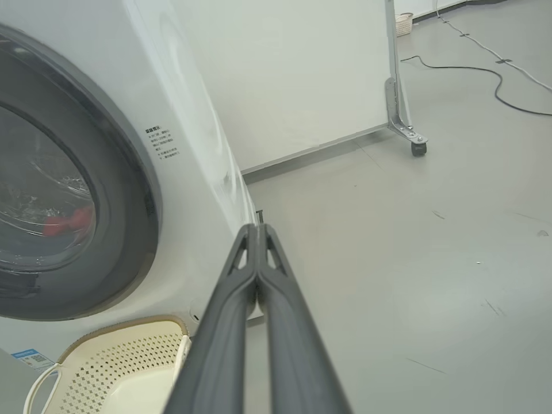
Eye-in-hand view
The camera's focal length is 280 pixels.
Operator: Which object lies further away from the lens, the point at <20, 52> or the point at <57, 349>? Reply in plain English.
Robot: In this photo, of the point at <20, 52> and the point at <57, 349>, the more distant one is the point at <57, 349>.
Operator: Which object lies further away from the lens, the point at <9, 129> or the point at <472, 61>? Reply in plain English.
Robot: In this photo, of the point at <9, 129> and the point at <472, 61>, the more distant one is the point at <472, 61>.
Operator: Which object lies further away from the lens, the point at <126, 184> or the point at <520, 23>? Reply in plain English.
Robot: In this photo, of the point at <126, 184> and the point at <520, 23>, the more distant one is the point at <520, 23>.
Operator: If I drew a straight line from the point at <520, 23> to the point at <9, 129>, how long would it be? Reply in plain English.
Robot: Going straight from the point at <520, 23> to the point at <9, 129> covers 238.9 centimetres.
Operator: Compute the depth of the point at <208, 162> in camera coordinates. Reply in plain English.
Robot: From the viewpoint of this photo, the point at <208, 162> is 39.9 centimetres away.
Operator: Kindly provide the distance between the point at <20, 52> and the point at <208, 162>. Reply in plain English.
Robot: Taking depth into account, the point at <20, 52> and the point at <208, 162> are 23.5 centimetres apart.
